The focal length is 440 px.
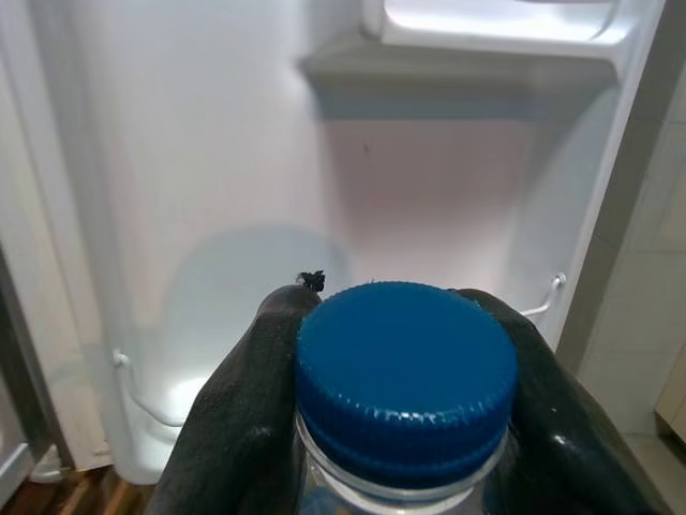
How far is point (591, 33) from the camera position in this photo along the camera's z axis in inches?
10.89

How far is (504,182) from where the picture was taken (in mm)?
349

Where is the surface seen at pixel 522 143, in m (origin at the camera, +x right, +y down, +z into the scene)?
(0.135, -0.087, 0.334)

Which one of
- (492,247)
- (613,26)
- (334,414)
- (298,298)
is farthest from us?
(492,247)

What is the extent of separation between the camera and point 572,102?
12.07 inches

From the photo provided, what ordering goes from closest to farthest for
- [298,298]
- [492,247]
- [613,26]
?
[298,298], [613,26], [492,247]

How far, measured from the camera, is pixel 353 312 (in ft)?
0.212

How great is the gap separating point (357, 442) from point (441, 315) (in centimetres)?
2.4

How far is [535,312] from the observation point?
37.0 centimetres

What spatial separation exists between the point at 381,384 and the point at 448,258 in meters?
0.328

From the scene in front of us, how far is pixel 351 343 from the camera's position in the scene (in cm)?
6.0

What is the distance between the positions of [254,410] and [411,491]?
0.024m

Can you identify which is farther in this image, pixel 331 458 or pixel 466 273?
pixel 466 273

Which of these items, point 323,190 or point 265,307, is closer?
point 265,307

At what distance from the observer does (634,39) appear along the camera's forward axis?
0.270 meters

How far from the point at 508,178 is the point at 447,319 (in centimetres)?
31.0

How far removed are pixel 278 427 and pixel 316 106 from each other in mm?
250

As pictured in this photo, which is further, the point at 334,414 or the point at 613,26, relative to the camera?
the point at 613,26

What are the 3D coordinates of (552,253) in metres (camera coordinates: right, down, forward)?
(0.166, -0.002, 0.351)

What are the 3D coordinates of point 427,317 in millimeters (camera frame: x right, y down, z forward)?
(13, 9, 68)

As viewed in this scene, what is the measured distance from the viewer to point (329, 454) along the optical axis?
0.061 metres

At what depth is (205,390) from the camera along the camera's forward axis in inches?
2.61

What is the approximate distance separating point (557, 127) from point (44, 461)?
1.472ft
